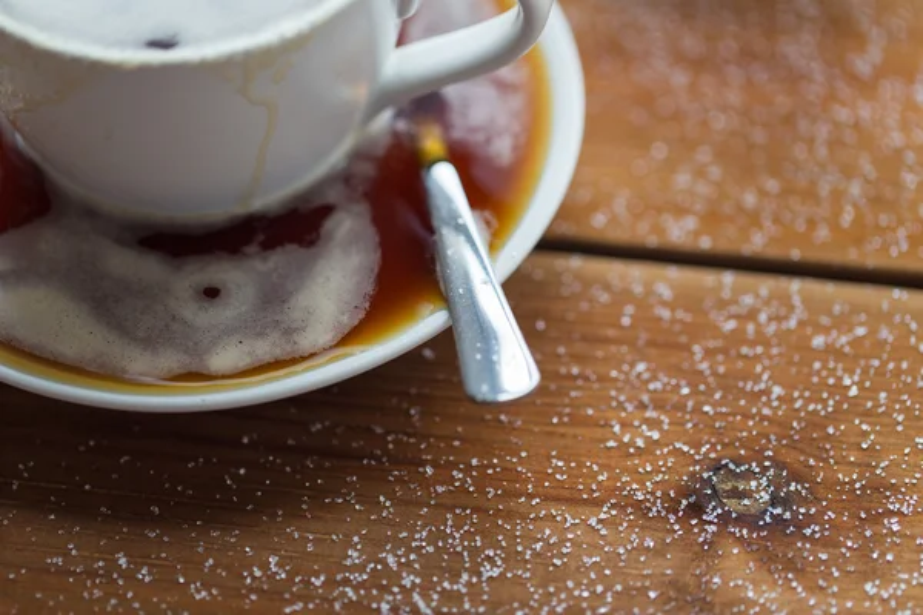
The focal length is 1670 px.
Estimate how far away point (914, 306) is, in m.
0.458
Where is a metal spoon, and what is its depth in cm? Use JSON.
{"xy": [471, 279], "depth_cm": 41.2}
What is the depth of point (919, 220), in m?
0.478
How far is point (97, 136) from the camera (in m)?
0.399
